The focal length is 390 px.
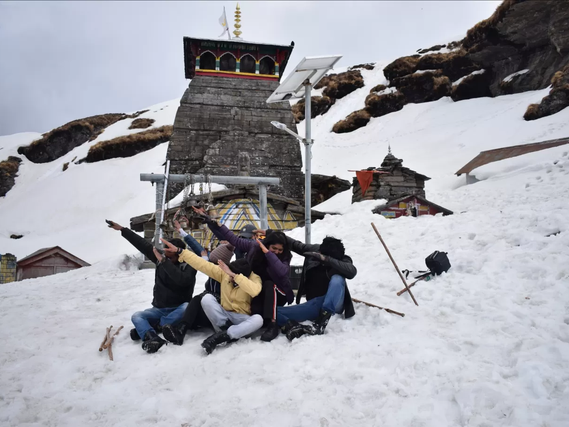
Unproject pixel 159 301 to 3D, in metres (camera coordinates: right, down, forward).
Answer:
(-1.71, 1.21, 5.43)

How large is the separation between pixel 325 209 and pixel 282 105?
5532 millimetres

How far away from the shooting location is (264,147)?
18.4 metres

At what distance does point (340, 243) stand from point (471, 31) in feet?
147

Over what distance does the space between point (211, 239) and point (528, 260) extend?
326 inches

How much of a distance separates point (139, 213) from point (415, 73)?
34.0 metres

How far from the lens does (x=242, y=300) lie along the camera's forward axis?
5.19 metres

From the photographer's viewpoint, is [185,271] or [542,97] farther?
[542,97]

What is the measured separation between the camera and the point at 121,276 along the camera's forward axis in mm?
10706

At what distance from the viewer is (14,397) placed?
3.77 metres

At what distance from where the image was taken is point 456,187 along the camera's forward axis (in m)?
21.9

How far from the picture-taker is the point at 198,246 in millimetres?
5970

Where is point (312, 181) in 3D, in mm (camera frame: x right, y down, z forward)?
(1644, -1831, 22699)

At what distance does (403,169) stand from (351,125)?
88.8 ft

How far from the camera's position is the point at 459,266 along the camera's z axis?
262 inches

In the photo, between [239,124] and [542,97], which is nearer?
[239,124]

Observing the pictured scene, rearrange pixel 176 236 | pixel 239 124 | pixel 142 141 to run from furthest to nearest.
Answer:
pixel 142 141, pixel 239 124, pixel 176 236

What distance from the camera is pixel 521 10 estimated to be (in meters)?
34.9

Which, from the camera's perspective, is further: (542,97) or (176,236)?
(542,97)

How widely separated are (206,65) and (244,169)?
728 cm

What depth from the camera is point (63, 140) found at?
47.0 m

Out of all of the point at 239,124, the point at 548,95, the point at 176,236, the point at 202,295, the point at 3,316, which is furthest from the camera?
the point at 548,95

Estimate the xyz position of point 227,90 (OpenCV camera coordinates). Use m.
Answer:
(-2.77, -5.99, 19.22)
